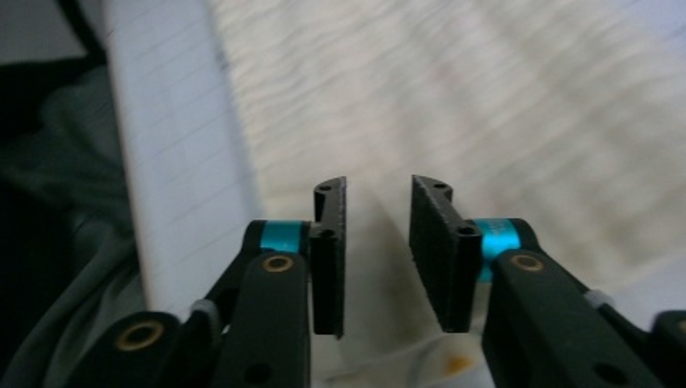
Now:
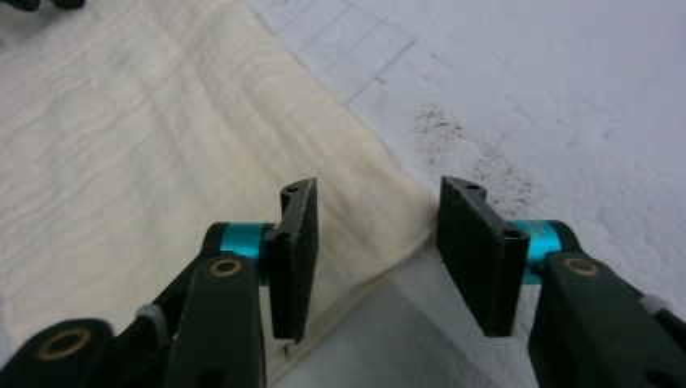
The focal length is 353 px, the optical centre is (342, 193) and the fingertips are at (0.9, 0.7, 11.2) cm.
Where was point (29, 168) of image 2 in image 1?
[267, 55]
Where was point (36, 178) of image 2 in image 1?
[275, 65]
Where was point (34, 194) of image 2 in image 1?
[276, 79]
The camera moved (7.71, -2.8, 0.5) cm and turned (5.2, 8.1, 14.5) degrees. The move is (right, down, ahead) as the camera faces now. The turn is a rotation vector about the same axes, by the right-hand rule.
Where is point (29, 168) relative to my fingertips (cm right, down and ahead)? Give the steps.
Same point in image 1: (267, 55)
Lens distortion: small
Without the rotation = (267, 55) rotated by (-5.2, -8.1, -14.5) degrees = (187, 115)
Shift in x = 187 − 29 = 158 px
Pixels from centre = 187 − 342 = -155 px
Depth = (focal length × move right − pixels from centre × move ahead) / shift = (353 × 7.71 − (-155) × 0.5) / 158 = (2721.63 − (-77.5)) / 158 = 2799.13 / 158 = 17.7 cm
Right of the camera = (x − centre x) × depth / focal length = (29 − 342) × 17.7 / 353 = -15.7 cm
Down from the camera = (y − centre y) × depth / focal length = (168 − 193) × 17.7 / 353 = -1.3 cm
From the fingertips = (right, down, depth) − fingertips = (-15.7, -1.3, 17.7) − (0.9, 0.7, 11.2) = (-16.6, -2.0, 6.5) cm
Would closing now pinch that exact spot? no
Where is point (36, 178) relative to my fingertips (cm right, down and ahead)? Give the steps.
Same point in image 1: (275, 65)
Lens distortion: small
Without the rotation = (275, 65) rotated by (-5.2, -8.1, -14.5) degrees = (198, 123)
Shift in x = 198 − 36 = 162 px
Pixels from centre = 198 − 342 = -144 px
Depth = (focal length × move right − pixels from centre × move ahead) / shift = (353 × 7.71 − (-144) × 0.5) / 162 = (2721.63 − (-72)) / 162 = 2793.63 / 162 = 17.2 cm
Right of the camera ≈ -15.1 cm
Down from the camera ≈ -0.7 cm
From the fingertips = (right, down, depth) − fingertips = (-15.1, -0.7, 17.2) − (0.9, 0.7, 11.2) = (-16.0, -1.4, 6.0) cm
Would closing now pinch that exact spot? no
